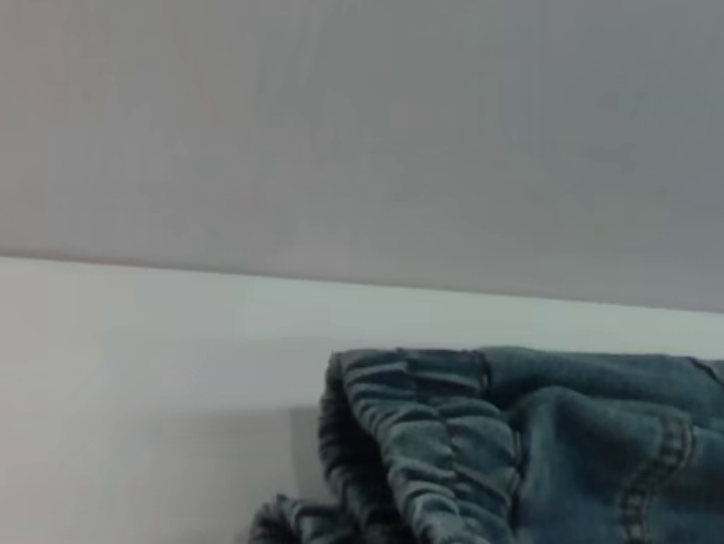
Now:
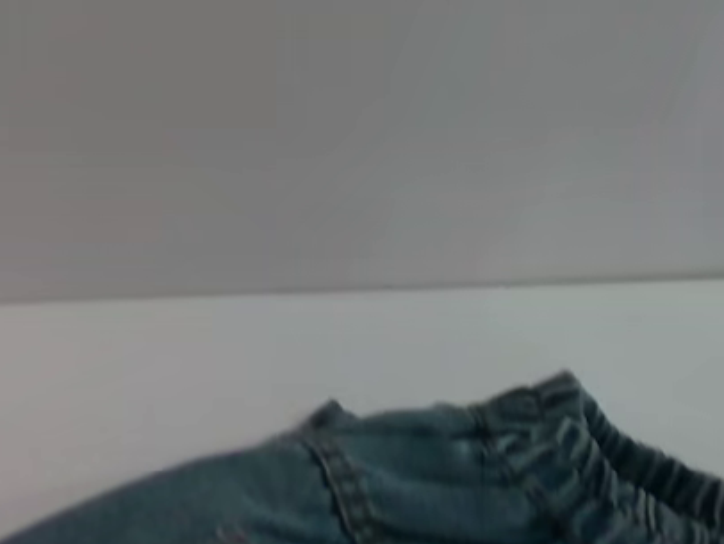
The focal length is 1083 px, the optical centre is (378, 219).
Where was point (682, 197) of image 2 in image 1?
out of view
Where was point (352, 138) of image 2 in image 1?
out of view
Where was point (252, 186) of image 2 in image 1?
out of view
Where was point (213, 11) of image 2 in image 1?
out of view
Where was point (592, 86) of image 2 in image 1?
out of view
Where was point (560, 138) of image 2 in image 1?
out of view
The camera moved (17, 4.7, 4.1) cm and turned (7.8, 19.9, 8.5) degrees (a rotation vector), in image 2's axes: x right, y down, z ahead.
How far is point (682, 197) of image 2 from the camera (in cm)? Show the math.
Same point in image 1: out of view, so can't triangulate
Estimated depth ~ 61.1 cm
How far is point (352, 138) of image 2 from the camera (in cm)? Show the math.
Same point in image 1: out of view, so can't triangulate
Estimated depth ~ 46.8 cm
